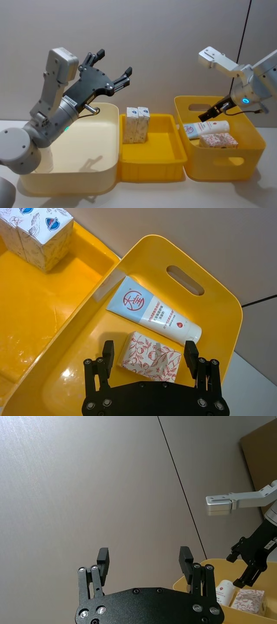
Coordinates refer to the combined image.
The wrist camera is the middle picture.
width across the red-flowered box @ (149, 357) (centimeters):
6
